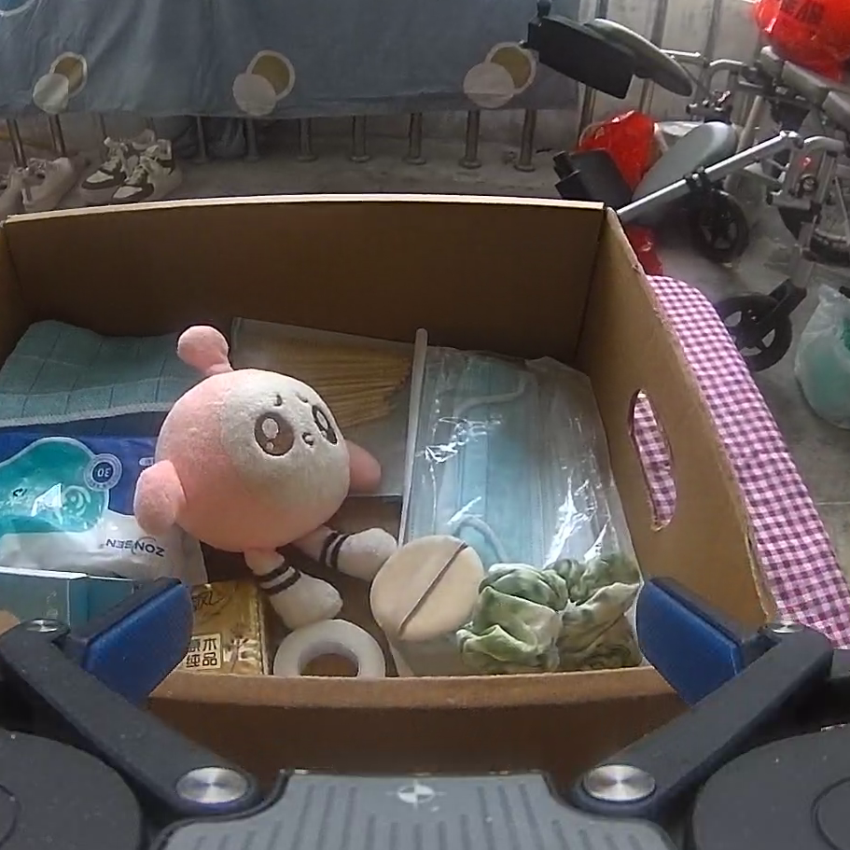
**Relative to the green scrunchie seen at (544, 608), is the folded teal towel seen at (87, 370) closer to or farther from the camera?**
farther

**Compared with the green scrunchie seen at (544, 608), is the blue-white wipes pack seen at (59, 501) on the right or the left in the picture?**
left

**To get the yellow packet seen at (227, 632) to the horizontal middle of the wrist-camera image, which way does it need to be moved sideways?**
right

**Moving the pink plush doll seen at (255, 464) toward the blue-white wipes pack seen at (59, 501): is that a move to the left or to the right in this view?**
left

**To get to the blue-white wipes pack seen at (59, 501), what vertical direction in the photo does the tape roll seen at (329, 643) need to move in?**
up

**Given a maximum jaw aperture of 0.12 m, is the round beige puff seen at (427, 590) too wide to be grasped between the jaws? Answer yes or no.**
no

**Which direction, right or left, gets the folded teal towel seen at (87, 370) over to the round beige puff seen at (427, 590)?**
right

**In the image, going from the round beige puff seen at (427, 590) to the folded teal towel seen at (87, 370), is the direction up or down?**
up

